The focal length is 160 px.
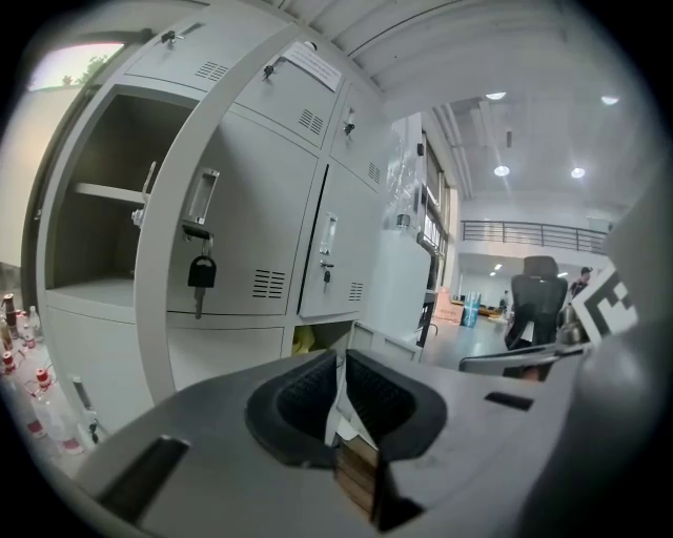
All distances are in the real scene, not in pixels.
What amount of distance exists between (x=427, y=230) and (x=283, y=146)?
3437 mm

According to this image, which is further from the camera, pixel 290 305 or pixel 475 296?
pixel 475 296

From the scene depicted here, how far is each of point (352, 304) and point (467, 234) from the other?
19.906 ft

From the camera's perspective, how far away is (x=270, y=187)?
0.308 meters

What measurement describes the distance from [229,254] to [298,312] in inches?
8.41

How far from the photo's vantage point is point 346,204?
446mm

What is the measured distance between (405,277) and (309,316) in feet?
1.499

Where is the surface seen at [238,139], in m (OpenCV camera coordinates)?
(-0.208, -0.274, 0.238)

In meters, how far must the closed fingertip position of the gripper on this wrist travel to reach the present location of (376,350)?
0.420

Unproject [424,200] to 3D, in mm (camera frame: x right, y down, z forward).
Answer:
(1646, -1379, 2700)

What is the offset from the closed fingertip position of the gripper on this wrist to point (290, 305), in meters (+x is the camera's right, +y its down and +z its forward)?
(-0.127, 0.031, 0.269)

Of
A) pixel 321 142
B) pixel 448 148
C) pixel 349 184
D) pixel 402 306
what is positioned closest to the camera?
pixel 321 142

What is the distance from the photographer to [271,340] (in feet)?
1.157

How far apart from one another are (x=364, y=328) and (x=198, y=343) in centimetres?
46.9

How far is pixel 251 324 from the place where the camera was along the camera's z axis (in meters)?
0.316

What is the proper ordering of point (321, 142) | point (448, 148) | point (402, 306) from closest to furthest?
point (321, 142) → point (402, 306) → point (448, 148)

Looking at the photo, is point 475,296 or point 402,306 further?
point 475,296

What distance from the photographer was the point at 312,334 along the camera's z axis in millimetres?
722

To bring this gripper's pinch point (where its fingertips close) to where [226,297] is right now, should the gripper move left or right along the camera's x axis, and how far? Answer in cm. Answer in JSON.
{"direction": "left", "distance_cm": 23.2}

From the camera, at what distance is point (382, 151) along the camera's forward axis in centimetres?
56.2

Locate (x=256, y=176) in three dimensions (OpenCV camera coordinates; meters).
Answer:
(-0.174, -0.201, 0.282)

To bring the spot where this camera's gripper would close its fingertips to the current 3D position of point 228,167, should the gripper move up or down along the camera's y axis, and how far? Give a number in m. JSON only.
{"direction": "up", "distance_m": 0.258}

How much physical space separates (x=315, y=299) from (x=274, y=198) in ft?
0.868

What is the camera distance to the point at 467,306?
11.112ft

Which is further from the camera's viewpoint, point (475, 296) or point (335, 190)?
point (475, 296)

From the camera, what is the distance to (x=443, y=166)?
370.5 centimetres

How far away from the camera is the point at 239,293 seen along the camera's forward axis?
0.294m
